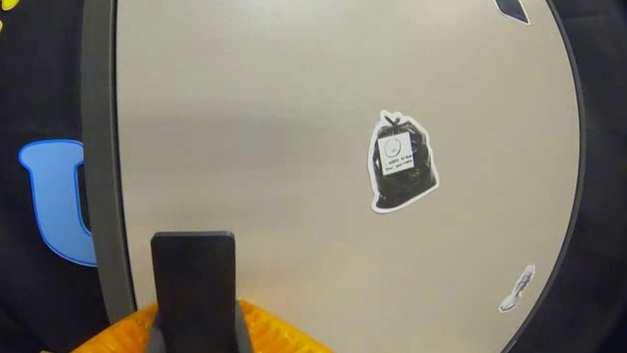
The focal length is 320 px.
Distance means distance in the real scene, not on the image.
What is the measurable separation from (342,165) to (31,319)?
0.807 metres

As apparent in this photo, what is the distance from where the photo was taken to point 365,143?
0.151m

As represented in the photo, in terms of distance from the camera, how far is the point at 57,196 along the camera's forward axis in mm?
449

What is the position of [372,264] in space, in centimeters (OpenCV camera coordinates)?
(3.4, 5.2, 16.3)

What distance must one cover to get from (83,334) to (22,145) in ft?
1.694

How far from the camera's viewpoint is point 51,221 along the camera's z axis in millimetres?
448

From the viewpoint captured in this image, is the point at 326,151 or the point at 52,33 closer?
the point at 326,151

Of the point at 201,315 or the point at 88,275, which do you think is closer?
the point at 201,315

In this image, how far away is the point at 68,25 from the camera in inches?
16.31

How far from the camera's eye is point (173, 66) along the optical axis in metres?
0.116

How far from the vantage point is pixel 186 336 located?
98 millimetres

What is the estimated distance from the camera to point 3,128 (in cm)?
39.3

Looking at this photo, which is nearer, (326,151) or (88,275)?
(326,151)

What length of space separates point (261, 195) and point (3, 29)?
0.723m

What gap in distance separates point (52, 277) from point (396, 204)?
2.237ft

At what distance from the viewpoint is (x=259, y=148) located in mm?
133

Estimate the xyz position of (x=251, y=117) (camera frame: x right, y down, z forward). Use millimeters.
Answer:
(-25, -29, 131)
